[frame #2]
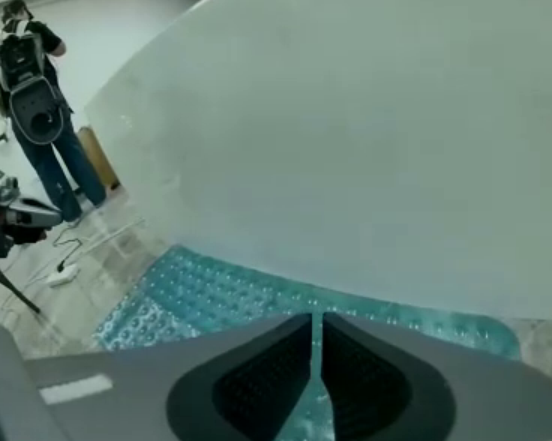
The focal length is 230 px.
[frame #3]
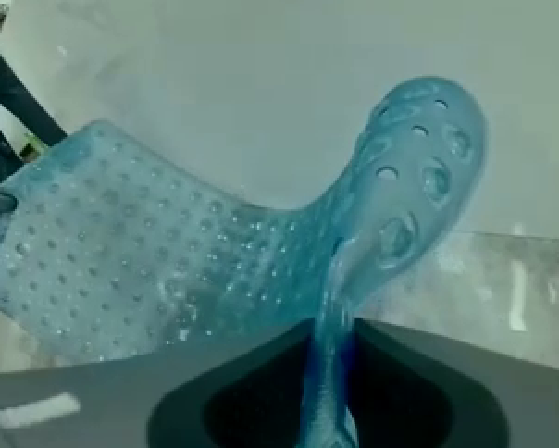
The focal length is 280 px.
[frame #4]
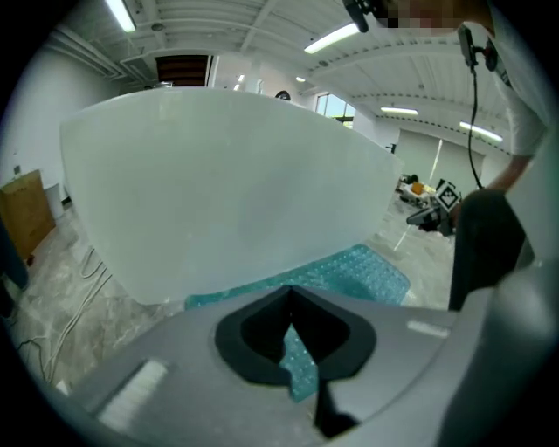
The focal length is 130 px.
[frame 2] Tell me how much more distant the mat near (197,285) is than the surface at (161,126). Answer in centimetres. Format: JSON {"value_cm": 22.0}
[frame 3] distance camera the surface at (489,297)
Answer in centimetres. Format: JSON {"value_cm": 35.4}
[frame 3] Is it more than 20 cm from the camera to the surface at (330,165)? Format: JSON {"value": true}
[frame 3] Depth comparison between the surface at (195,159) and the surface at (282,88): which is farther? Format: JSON {"value": "surface at (195,159)"}
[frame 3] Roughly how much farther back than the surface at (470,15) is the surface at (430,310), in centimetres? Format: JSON {"value_cm": 23.6}
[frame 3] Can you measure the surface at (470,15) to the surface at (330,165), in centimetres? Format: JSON {"value_cm": 28.1}
